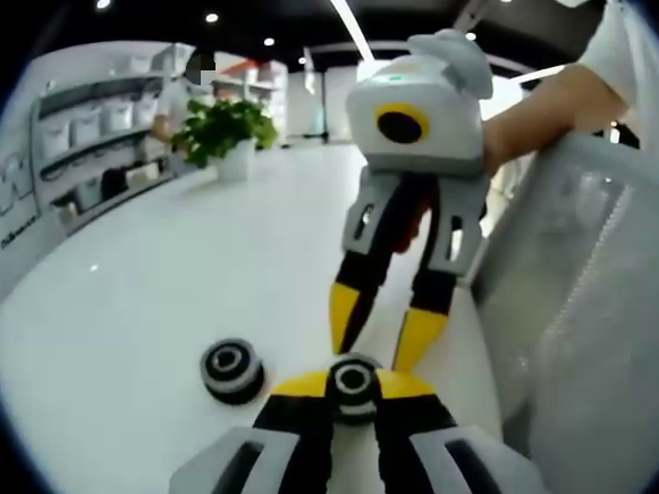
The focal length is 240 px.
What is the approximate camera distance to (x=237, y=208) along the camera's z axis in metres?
0.463

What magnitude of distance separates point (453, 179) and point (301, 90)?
5190mm

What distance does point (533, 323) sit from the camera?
0.137m

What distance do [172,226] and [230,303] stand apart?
1.041 feet

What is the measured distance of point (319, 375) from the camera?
10.4cm

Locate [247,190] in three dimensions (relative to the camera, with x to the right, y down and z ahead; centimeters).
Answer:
(-21.4, -14.8, 59.4)

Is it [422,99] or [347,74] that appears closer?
[422,99]

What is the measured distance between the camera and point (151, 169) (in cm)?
187.5

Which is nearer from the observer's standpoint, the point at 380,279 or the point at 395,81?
the point at 395,81

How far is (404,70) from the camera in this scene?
9.2 cm

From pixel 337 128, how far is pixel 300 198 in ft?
15.374

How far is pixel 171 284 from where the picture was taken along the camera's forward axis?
236mm

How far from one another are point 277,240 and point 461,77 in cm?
27.9

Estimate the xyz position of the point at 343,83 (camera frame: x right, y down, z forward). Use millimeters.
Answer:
(212, -3372, 4158)

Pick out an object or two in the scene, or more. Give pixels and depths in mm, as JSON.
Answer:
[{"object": "wheel", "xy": [352, 385], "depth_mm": 116}]

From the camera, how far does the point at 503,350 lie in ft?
0.478

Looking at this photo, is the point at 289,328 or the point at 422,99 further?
the point at 289,328

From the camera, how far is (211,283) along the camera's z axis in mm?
236
